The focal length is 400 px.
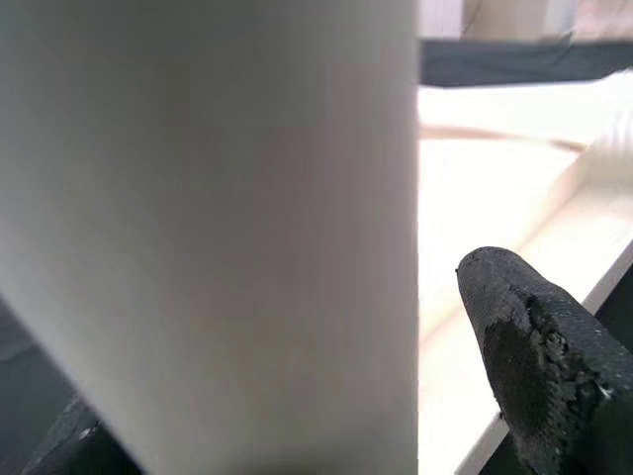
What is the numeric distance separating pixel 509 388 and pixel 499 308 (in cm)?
1.4

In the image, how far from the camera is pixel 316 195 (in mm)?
49

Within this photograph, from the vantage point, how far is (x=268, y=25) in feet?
0.130

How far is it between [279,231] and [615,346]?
54 mm

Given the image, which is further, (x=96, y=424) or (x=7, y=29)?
(x=96, y=424)

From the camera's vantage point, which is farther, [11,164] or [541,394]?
[541,394]

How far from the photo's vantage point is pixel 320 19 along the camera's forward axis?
0.137 ft

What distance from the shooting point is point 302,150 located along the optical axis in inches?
1.82

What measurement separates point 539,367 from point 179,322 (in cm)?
5.5

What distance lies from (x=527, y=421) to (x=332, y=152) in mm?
55

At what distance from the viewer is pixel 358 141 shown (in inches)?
2.00

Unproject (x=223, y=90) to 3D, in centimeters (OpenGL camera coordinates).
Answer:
(-1.0, 1.5, -4.1)

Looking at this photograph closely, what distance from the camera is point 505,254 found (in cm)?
8.8

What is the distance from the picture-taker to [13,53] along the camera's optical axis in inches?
1.46

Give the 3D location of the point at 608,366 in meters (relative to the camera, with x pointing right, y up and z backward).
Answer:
(0.041, -0.019, -0.056)

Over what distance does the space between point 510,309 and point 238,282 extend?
0.051 m

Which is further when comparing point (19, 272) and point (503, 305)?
point (503, 305)

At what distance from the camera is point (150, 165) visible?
0.043m

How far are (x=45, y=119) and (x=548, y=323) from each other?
73mm

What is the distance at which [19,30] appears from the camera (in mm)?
37

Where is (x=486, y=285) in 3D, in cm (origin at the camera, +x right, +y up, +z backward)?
(3.5, -1.1, -8.2)
